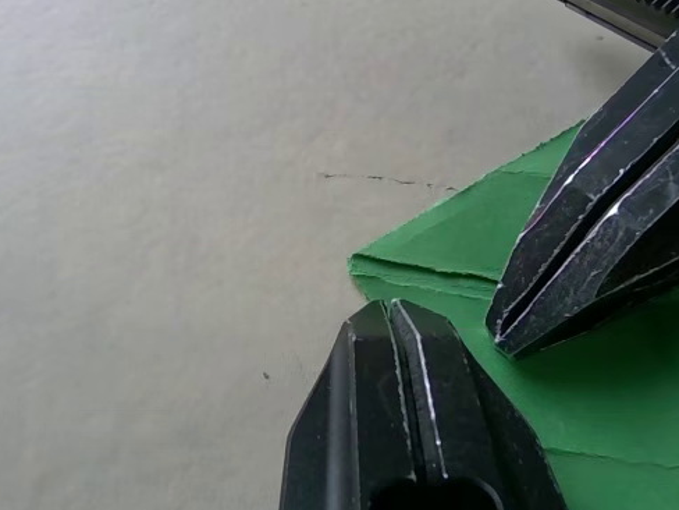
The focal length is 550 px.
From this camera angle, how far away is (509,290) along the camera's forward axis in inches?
3.86

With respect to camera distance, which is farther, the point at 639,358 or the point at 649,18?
the point at 649,18

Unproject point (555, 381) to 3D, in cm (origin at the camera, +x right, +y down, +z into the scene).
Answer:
(3.9, 2.3, 9.8)

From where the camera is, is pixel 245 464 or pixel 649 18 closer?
pixel 245 464

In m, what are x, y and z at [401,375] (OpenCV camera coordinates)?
(0.008, 0.015, 0.069)

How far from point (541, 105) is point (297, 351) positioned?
90mm

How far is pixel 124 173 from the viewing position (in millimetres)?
128

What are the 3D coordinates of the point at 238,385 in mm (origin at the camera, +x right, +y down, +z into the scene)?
(-19, 24, 102)

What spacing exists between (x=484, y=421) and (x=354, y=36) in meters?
0.120

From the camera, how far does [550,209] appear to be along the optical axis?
95 millimetres

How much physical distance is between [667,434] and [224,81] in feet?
0.411

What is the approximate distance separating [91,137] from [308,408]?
0.097 metres

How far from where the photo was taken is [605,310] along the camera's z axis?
3.68 inches

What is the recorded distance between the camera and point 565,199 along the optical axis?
0.094 m

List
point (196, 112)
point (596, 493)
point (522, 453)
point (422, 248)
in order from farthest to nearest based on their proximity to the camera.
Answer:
point (196, 112) > point (422, 248) > point (596, 493) > point (522, 453)

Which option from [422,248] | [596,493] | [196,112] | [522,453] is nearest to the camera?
[522,453]

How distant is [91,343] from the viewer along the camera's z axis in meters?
0.105

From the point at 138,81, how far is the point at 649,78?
0.116 meters

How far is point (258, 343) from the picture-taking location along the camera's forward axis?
10.7 centimetres

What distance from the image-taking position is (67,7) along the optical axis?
15.5cm

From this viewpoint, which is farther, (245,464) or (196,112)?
(196,112)

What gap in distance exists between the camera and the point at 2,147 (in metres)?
0.130
